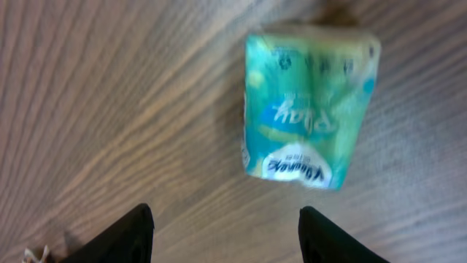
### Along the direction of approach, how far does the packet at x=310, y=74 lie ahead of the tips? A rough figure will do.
Approximately 26 mm

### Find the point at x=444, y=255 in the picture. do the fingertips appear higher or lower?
Higher

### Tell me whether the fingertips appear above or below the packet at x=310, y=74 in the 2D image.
Below

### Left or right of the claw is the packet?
Right

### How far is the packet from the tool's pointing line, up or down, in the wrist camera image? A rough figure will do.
Up: 52 mm

